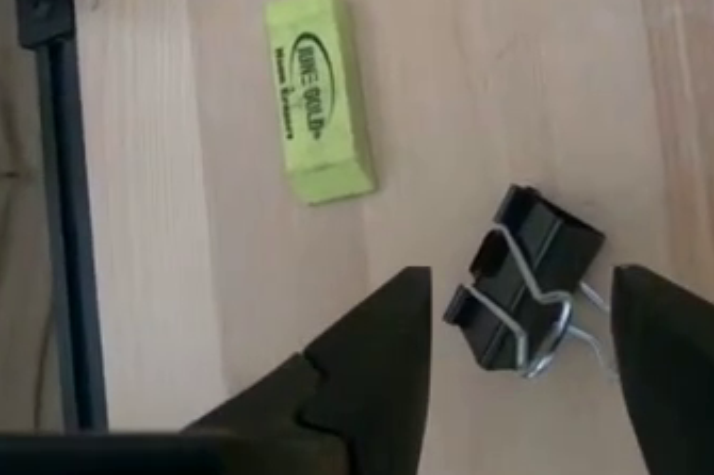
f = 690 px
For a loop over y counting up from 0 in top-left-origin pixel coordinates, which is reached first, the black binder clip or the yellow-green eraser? the yellow-green eraser
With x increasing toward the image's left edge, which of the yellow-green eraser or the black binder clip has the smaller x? the black binder clip
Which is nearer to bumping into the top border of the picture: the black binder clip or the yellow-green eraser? the yellow-green eraser
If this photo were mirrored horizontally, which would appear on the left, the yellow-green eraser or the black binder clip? the black binder clip
